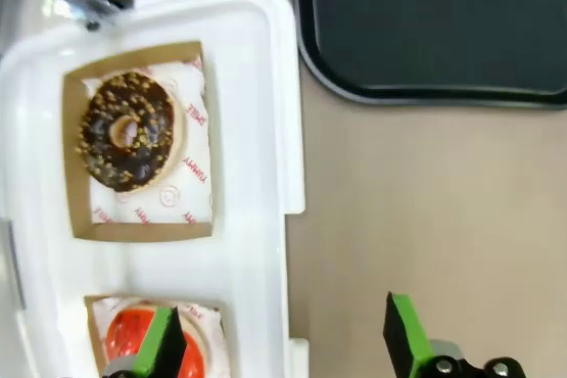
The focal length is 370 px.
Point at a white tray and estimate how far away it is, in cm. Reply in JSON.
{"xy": [241, 21], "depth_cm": 26.8}
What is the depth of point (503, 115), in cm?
24.0
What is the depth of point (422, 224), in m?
0.263
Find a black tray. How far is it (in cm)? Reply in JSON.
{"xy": [405, 25], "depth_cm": 24.9}
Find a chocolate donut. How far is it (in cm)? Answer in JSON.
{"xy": [130, 126], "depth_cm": 28.6}
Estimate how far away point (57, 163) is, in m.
0.324
